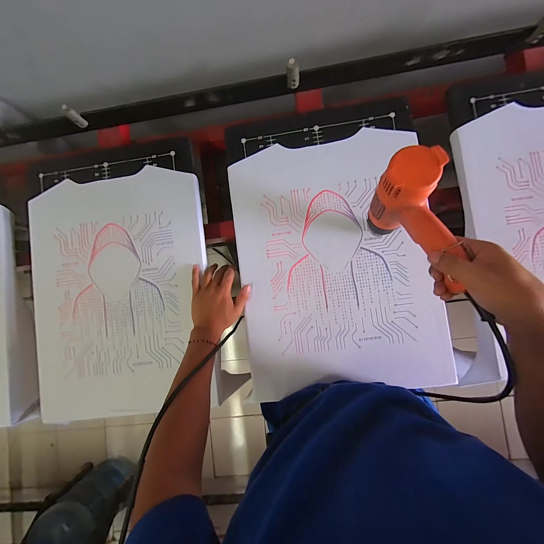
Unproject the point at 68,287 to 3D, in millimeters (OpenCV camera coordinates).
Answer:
(-466, 36, 571)

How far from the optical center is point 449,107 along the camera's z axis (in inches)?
20.82

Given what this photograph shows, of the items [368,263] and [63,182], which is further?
[63,182]

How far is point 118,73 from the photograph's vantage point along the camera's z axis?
627 mm

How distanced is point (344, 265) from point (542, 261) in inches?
14.90

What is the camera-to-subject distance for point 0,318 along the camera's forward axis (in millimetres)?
582

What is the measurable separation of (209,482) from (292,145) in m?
1.735

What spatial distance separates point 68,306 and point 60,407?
0.223m

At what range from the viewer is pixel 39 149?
72.5 centimetres

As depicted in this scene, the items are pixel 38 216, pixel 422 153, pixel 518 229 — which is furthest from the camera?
pixel 38 216

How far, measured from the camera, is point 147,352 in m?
0.549

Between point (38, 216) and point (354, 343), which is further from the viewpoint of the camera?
point (38, 216)

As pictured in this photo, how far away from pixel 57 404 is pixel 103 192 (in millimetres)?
489

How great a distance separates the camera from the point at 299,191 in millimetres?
534

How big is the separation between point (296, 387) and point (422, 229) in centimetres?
37.5

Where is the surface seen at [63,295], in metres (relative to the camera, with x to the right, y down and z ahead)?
(-0.473, 0.054, 0.567)

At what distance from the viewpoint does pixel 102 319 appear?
0.559m

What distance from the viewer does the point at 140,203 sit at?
564 mm

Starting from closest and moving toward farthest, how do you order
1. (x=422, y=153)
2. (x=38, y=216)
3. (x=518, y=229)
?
(x=422, y=153), (x=518, y=229), (x=38, y=216)

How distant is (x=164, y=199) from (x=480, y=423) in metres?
0.777

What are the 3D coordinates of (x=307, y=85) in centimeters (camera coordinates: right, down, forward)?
(8.7, -45.4, 60.9)

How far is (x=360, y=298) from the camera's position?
51.1 cm

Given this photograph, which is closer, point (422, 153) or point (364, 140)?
point (422, 153)
